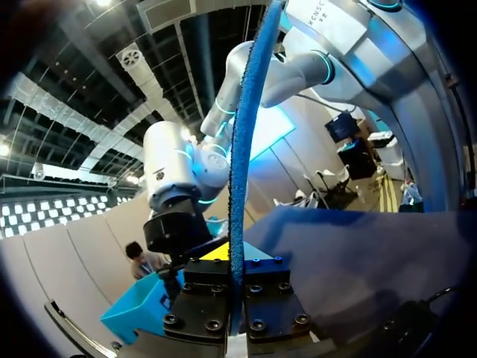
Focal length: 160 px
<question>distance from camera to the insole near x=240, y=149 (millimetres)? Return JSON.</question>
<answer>{"answer_mm": 65}</answer>
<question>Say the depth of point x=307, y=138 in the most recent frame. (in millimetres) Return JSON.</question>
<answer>{"answer_mm": 2182}</answer>
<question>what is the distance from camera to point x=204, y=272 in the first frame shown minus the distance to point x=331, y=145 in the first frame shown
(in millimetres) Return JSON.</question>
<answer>{"answer_mm": -2110}</answer>
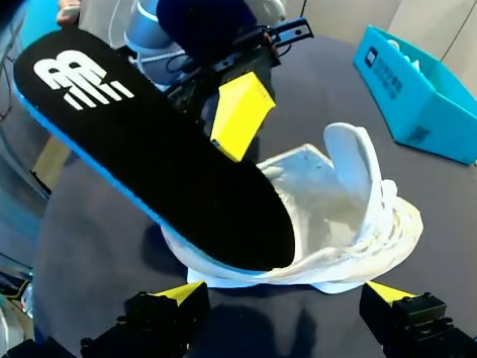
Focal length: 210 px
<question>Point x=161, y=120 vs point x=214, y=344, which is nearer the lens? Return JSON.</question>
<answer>{"answer": "point x=161, y=120"}</answer>
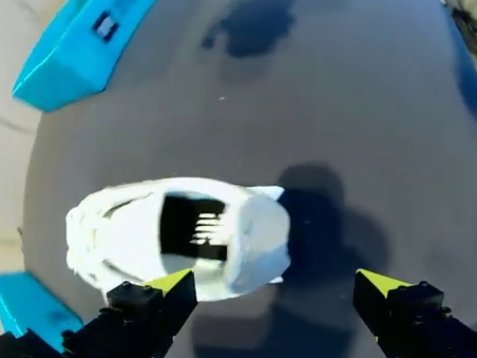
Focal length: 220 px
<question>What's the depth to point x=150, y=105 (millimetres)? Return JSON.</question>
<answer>{"answer_mm": 291}</answer>
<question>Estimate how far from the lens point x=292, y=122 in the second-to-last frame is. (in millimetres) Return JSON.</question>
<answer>{"answer_mm": 341}</answer>
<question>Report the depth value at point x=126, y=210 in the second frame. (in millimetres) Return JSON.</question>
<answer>{"answer_mm": 260}</answer>
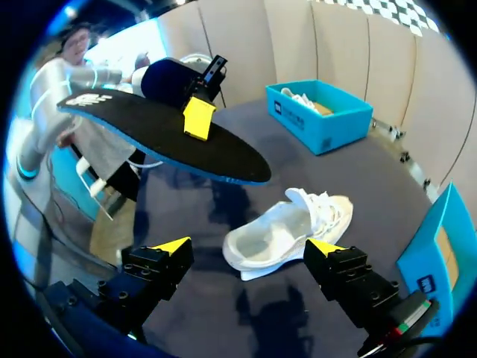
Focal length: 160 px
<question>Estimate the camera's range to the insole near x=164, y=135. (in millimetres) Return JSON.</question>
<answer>{"answer_mm": 98}</answer>
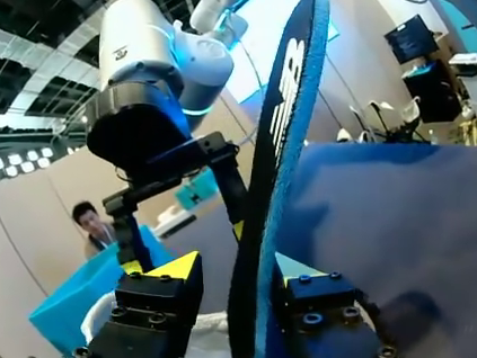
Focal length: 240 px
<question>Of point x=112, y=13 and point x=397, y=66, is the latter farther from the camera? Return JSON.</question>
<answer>{"answer": true}</answer>
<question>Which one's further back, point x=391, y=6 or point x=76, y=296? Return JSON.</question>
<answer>{"answer": "point x=391, y=6"}</answer>
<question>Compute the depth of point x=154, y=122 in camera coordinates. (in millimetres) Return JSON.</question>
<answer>{"answer_mm": 159}</answer>
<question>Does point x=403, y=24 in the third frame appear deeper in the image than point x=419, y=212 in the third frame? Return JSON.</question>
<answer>{"answer": true}</answer>
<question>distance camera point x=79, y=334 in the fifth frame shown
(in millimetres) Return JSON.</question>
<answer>{"answer_mm": 338}</answer>
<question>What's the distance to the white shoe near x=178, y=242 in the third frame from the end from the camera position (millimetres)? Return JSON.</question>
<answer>{"answer_mm": 193}</answer>
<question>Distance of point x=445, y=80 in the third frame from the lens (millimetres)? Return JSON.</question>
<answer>{"answer_mm": 189}</answer>
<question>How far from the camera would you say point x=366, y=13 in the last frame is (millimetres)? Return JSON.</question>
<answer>{"answer_mm": 1801}</answer>
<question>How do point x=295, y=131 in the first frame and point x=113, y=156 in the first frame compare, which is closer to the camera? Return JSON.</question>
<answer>{"answer": "point x=295, y=131 in the first frame"}</answer>
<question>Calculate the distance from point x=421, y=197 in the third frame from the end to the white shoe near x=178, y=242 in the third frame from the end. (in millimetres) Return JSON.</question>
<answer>{"answer_mm": 254}</answer>
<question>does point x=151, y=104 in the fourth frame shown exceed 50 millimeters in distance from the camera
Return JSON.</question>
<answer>{"answer": true}</answer>
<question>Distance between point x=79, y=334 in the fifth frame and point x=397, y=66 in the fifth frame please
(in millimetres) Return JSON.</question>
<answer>{"answer_mm": 2932}</answer>
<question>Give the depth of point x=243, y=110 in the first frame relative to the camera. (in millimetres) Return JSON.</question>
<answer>{"answer_mm": 61}</answer>
